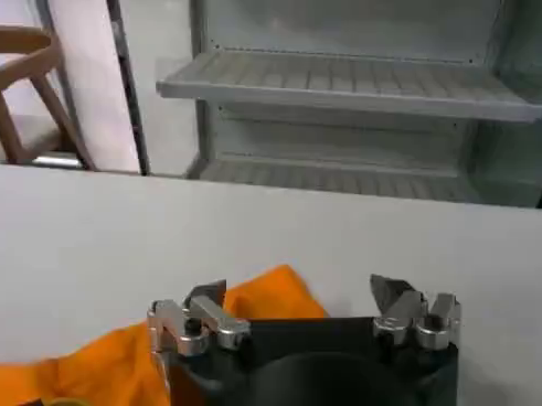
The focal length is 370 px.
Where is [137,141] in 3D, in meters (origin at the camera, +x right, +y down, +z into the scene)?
(-0.313, -0.144, 0.883)

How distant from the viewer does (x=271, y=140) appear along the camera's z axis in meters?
1.289

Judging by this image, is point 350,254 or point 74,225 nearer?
point 350,254

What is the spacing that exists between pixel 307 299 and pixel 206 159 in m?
1.169

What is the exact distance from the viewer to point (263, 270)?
25.0cm

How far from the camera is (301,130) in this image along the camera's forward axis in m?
1.248

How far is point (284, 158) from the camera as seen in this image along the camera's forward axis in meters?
1.311

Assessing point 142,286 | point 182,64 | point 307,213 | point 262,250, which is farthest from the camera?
point 182,64

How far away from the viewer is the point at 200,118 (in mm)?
1255

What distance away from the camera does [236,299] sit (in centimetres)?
22.5

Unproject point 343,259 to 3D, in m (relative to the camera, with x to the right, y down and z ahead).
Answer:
(0.053, 0.041, 0.260)

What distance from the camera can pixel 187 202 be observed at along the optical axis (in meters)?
0.324

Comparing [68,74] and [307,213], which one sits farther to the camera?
[68,74]

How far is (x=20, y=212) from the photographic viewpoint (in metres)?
0.313

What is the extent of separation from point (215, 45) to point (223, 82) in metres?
0.364

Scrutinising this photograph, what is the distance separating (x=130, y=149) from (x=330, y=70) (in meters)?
1.077

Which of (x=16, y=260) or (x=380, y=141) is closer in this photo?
(x=16, y=260)

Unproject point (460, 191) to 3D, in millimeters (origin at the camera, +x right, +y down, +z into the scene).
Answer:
(630, -38, 1173)

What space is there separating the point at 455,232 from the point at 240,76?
76.3 centimetres

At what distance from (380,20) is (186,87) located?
610mm

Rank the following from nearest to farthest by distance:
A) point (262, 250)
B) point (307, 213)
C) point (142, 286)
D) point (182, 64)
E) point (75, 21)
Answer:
1. point (142, 286)
2. point (262, 250)
3. point (307, 213)
4. point (182, 64)
5. point (75, 21)

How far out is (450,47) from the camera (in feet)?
3.484

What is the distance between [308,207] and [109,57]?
1.493 meters
